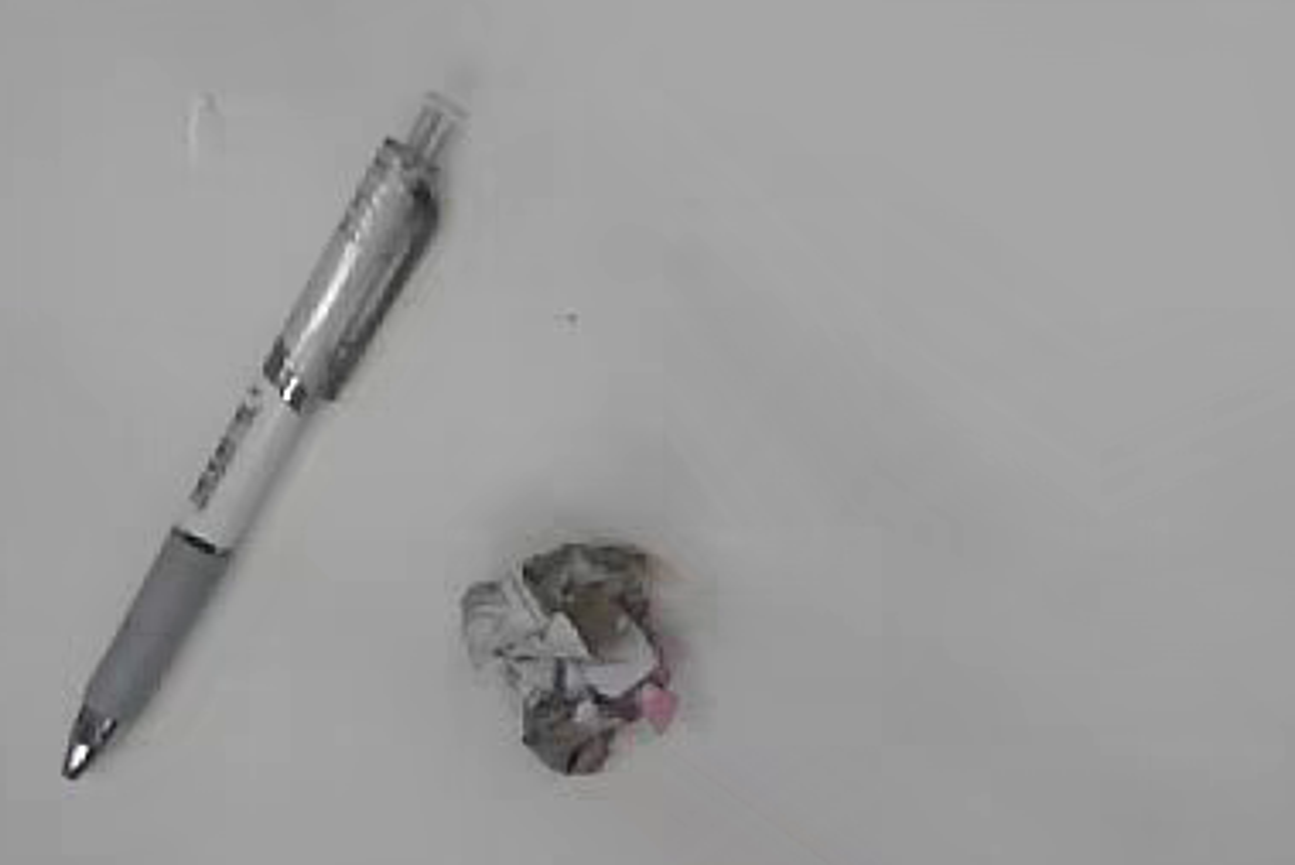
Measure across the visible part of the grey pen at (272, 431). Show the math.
Real size ≈ 14.5 cm
Endpoints: (90, 764), (451, 108)
Apparent size = √((451 - 90)² + (764 - 108)²) = 749 px
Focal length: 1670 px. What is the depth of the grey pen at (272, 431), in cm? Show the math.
Distance from the camera = focal length × real size / apparent size = 1670 × 14.5 / 749 = 32.3 cm
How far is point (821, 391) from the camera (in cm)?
31.6
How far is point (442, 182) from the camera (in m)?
0.319
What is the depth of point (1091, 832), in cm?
32.0
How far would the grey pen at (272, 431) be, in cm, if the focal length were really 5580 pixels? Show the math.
Distance from the camera = focal length × real size / apparent size = 5580 × 14.5 / 749 = 108.0 cm
